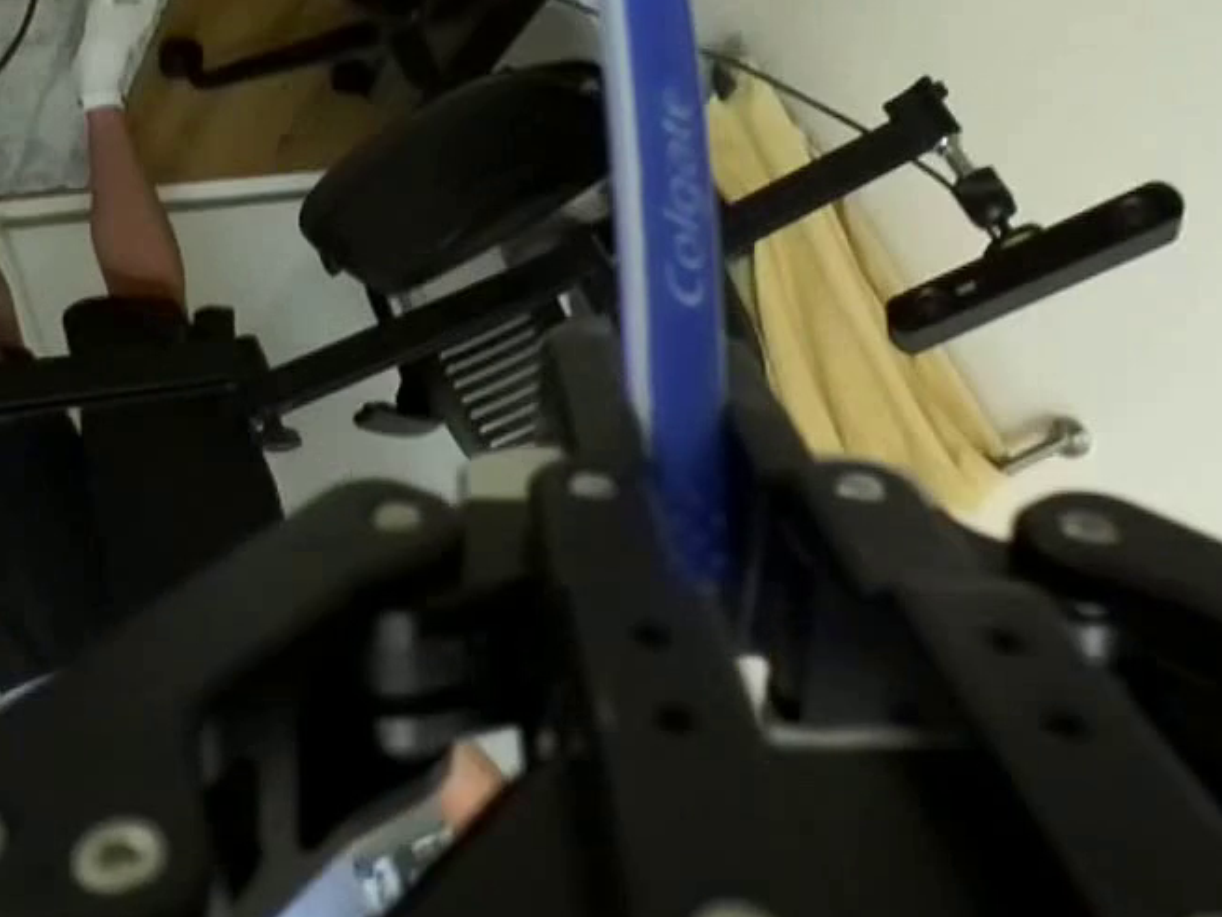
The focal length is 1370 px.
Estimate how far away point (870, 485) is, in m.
0.128
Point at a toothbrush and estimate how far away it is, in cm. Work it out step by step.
Location: (664, 196)
Opposite edges: (606, 96), (698, 86)
Size in the image = √((698 - 606)² + (96 - 86)²) = 93 px
Real size ≈ 1.0 cm
Depth = focal length × real size / size in the image = 1370 × 1.0 / 93 = 14.7 cm
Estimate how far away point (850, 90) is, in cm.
159.5
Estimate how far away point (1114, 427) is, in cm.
137.4
